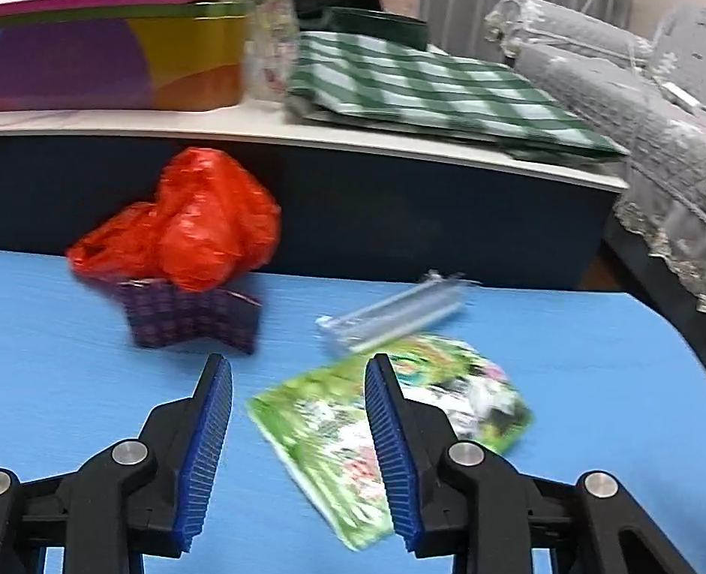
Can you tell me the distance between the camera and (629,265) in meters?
0.931

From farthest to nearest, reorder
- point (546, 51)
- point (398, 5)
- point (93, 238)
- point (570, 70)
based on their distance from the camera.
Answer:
point (546, 51)
point (570, 70)
point (398, 5)
point (93, 238)

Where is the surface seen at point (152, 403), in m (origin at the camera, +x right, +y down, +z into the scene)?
(-0.102, 0.062, 0.218)

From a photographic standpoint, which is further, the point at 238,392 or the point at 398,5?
the point at 398,5

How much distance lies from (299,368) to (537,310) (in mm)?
185

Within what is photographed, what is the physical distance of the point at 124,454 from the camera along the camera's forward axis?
71 mm

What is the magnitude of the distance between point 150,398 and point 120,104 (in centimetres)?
19.6

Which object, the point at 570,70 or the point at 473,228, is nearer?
the point at 473,228

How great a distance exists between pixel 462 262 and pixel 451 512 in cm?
26.9

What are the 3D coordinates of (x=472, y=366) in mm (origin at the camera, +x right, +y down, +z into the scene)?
(65, 44, 245)

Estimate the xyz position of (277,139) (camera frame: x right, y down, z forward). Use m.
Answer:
(-0.044, -0.087, 0.261)

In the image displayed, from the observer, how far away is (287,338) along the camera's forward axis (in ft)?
0.889

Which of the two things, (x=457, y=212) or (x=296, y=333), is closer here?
(x=296, y=333)

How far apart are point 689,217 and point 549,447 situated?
0.771 metres

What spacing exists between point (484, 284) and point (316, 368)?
6.03 inches

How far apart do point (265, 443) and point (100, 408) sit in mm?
87

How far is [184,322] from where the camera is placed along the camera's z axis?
0.246m

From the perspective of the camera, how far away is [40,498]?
0.063 metres

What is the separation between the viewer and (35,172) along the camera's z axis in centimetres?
25.2

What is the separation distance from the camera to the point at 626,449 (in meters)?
0.236

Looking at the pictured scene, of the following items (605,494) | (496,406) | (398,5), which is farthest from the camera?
(398,5)

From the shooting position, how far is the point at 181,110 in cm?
27.7

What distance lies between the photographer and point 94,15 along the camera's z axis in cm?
22.4
